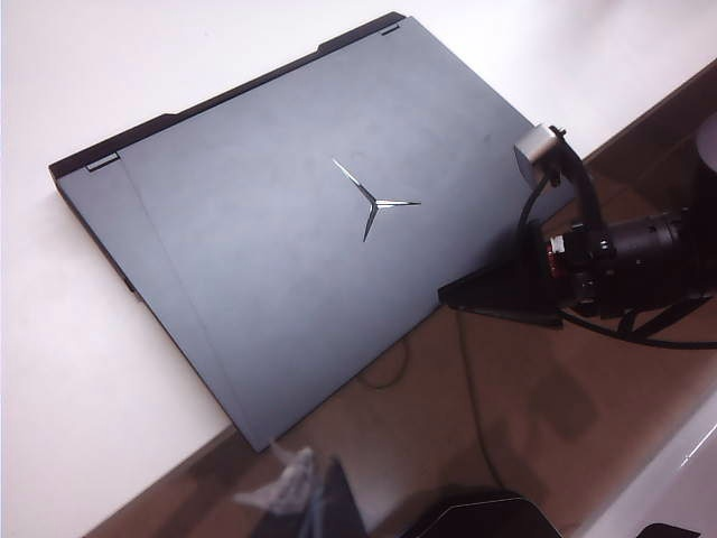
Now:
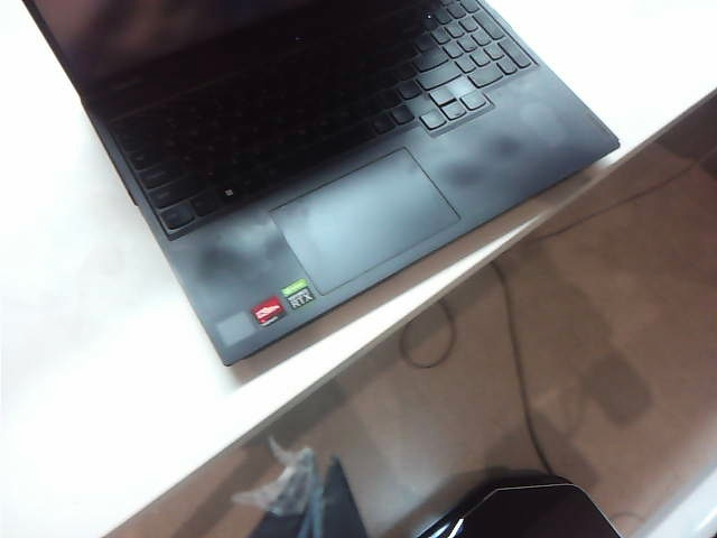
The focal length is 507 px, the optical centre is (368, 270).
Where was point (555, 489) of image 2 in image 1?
[508, 504]
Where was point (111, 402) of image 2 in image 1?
[57, 430]
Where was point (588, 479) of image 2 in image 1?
[538, 492]
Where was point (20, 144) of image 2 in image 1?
out of view
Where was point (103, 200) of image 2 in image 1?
[51, 226]
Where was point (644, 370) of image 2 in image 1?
[588, 384]
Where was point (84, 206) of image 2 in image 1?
[31, 233]
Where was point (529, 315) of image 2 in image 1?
[479, 334]
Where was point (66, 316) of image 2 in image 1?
[11, 344]
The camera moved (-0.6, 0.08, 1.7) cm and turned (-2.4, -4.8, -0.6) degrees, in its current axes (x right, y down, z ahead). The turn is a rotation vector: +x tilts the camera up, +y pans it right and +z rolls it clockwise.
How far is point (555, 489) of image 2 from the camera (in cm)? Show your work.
Match in image 1: (508, 504)
Lens distortion: small
With the camera's turn undone = (508, 504) rotated by (2.4, 4.8, 0.6) degrees = (549, 486)
Shift in x = 549 − 555 = -6 px, too small to triangulate
Depth ≈ 98.1 cm
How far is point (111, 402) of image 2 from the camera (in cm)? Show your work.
Match in image 1: (57, 430)
Lens distortion: small
With the camera's turn undone = (57, 430) rotated by (2.4, 4.8, 0.6) degrees = (114, 397)
Shift in y = 397 − 402 = -5 px, too small to triangulate
Depth ≈ 32.2 cm
